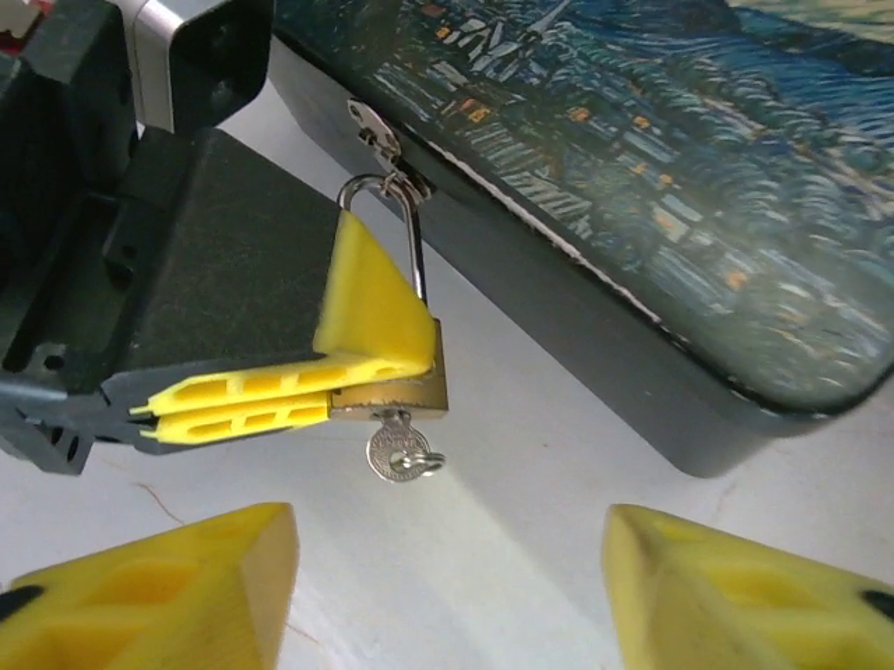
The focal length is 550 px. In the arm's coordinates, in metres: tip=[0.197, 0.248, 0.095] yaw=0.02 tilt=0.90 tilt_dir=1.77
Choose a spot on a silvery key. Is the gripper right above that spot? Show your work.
Silvery key: at (398, 451)
Spot straight below the gripper: (510, 550)
Error right in the picture ≈ -0.020 m
Error up in the picture ≈ 0.019 m
Picture right, in the arm's axes = (cos(yaw), sin(yaw)) = (cos(0.02), sin(0.02)) = (1.000, 0.020)
Picture up, in the arm's axes = (-sin(yaw), cos(yaw)) = (-0.020, 1.000)
Move = error right × picture right + error up × picture up = -0.020 × (1.000, 0.020) + 0.019 × (-0.020, 1.000) = (-0.020, 0.019) m
New position = tip + move = (0.197, 0.248) + (-0.020, 0.019) = (0.177, 0.267) m
Length of the move = √((-0.020)² + 0.019²) = 0.028 m
Lined up (within 0.02 m)? 0.028 ≥ 0.02, so no
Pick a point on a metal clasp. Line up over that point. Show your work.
Metal clasp: at (372, 133)
Spot straight below the gripper: (510, 550)
Error right in the picture ≈ -0.025 m
Error up in the picture ≈ 0.103 m
Picture right, in the arm's axes = (cos(yaw), sin(yaw)) = (cos(0.02), sin(0.02)) = (1.000, 0.020)
Picture up, in the arm's axes = (-sin(yaw), cos(yaw)) = (-0.020, 1.000)
Move = error right × picture right + error up × picture up = -0.025 × (1.000, 0.020) + 0.103 × (-0.020, 1.000) = (-0.027, 0.102) m
New position = tip + move = (0.197, 0.248) + (-0.027, 0.102) = (0.170, 0.350) m
Length of the move = √((-0.027)² + 0.102²) = 0.106 m
Lined up before moving (within 0.02 m)? 0.106 ≥ 0.02, so no
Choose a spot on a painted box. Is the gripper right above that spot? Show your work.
Painted box: at (657, 154)
Spot straight below the gripper: (510, 550)
Error right in the picture ≈ 0.043 m
Error up in the picture ≈ 0.072 m
Picture right, in the arm's axes = (cos(yaw), sin(yaw)) = (cos(0.02), sin(0.02)) = (1.000, 0.020)
Picture up, in the arm's axes = (-sin(yaw), cos(yaw)) = (-0.020, 1.000)
Move = error right × picture right + error up × picture up = 0.043 × (1.000, 0.020) + 0.072 × (-0.020, 1.000) = (0.042, 0.073) m
New position = tip + move = (0.197, 0.248) + (0.042, 0.073) = (0.239, 0.321) m
Length of the move = √(0.042² + 0.073²) = 0.084 m
Lined up (within 0.02 m)? 0.084 ≥ 0.02, so no
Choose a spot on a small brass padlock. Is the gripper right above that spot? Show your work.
Small brass padlock: at (414, 385)
Spot straight below the gripper: (510, 550)
Error right in the picture ≈ -0.017 m
Error up in the picture ≈ 0.037 m
Picture right, in the arm's axes = (cos(yaw), sin(yaw)) = (cos(0.02), sin(0.02)) = (1.000, 0.020)
Picture up, in the arm's axes = (-sin(yaw), cos(yaw)) = (-0.020, 1.000)
Move = error right × picture right + error up × picture up = -0.017 × (1.000, 0.020) + 0.037 × (-0.020, 1.000) = (-0.018, 0.037) m
New position = tip + move = (0.197, 0.248) + (-0.018, 0.037) = (0.179, 0.285) m
Length of the move = √((-0.018)² + 0.037²) = 0.041 m
Lined up (within 0.02 m)? 0.041 ≥ 0.02, so no
